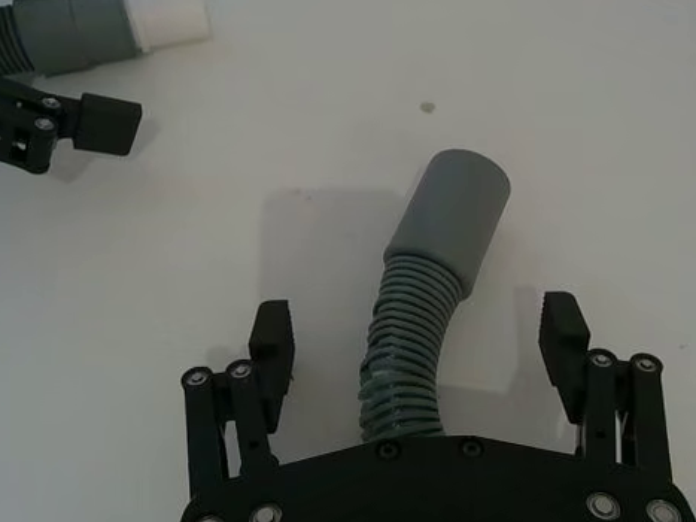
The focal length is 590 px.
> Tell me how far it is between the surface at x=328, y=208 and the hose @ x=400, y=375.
Roughly 7.7 centimetres in a straight line.
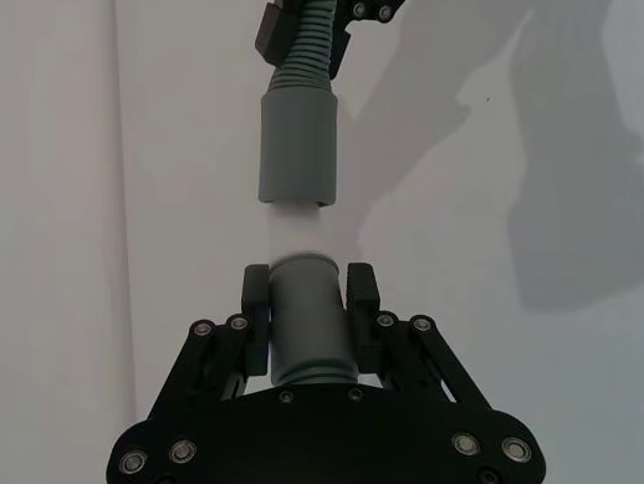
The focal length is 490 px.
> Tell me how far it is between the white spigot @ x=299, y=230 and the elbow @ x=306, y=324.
Roughly 3.3 centimetres in a straight line.
